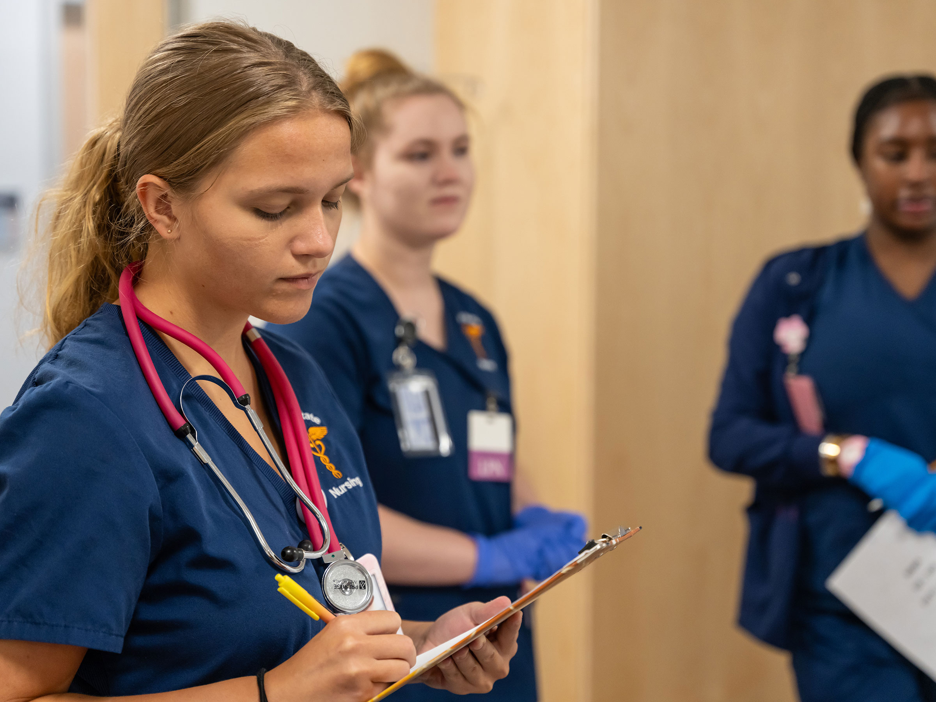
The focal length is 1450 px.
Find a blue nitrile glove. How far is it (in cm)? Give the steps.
Pixel: (528, 548)
Edges: (463, 586), (584, 522)
Size in the image = sqrt((584 - 463)^2 + (586 - 522)^2) = 137 px
Actual size: about 16.6 cm
Depth = focal length * actual size / size in the image = 1450 * 16.6 / 137 = 175.7 cm
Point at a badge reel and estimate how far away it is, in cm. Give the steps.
Pixel: (417, 401)
Edges: (399, 321), (429, 455)
Size in the image = sqrt((429 - 399)^2 + (455 - 321)^2) = 137 px
Actual size: about 16.3 cm
Depth = focal length * actual size / size in the image = 1450 * 16.3 / 137 = 172.5 cm
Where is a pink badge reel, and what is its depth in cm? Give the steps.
Pixel: (796, 381)
Edges: (786, 317), (813, 435)
Size in the image = sqrt((813 - 786)^2 + (435 - 317)^2) = 121 px
Actual size: about 15.6 cm
Depth = focal length * actual size / size in the image = 1450 * 15.6 / 121 = 186.9 cm
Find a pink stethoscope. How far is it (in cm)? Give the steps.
Pixel: (241, 401)
Edges: (124, 270), (368, 601)
Size in the image = sqrt((368 - 124)^2 + (601 - 270)^2) = 411 px
Actual size: about 34.8 cm
Depth = focal length * actual size / size in the image = 1450 * 34.8 / 411 = 122.8 cm
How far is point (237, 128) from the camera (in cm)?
115.7
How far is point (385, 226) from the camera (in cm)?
182.5
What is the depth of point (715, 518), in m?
2.502
